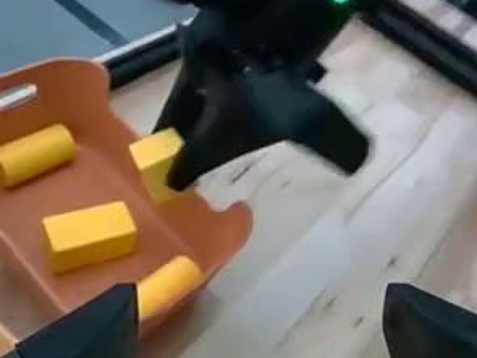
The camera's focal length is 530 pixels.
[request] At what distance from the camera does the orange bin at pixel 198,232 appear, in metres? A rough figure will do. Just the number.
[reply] 0.40
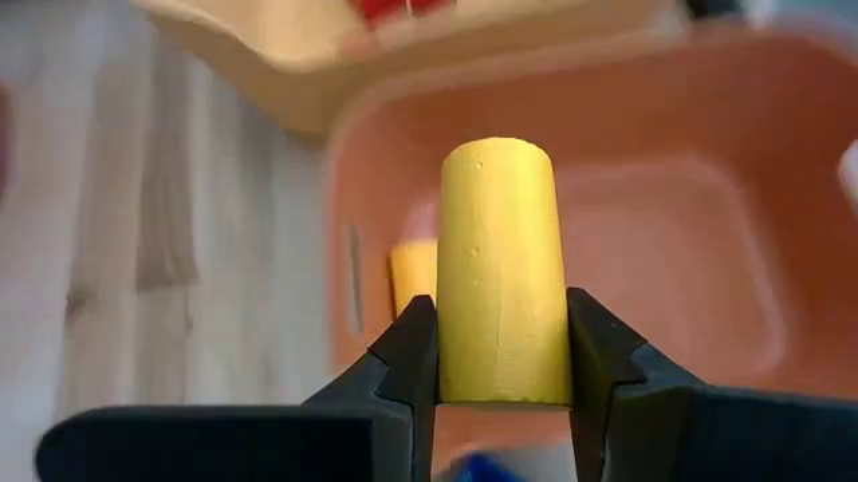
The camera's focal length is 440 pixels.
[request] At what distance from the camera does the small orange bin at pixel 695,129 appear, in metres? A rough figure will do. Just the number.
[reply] 0.21
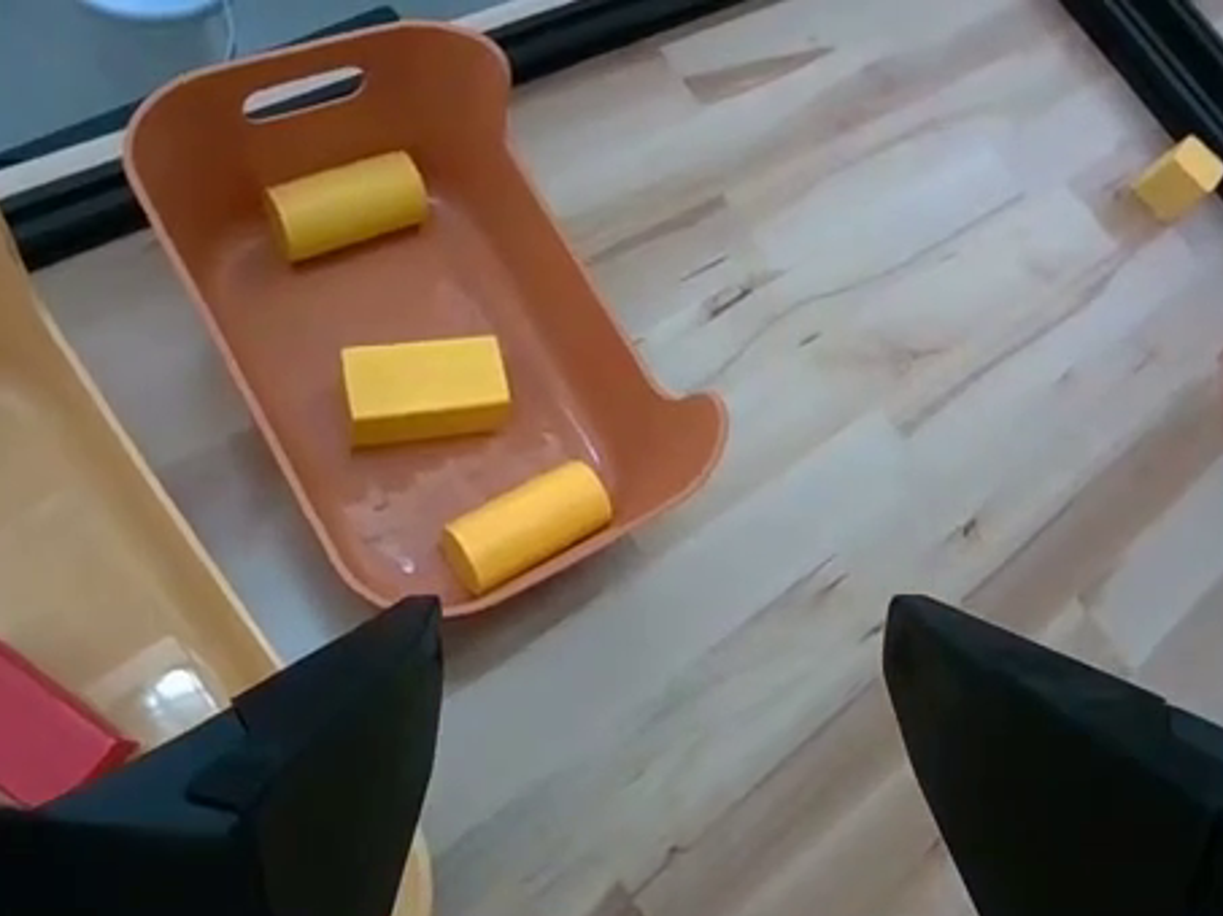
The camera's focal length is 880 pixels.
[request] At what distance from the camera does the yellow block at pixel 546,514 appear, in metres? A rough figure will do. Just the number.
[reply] 0.33
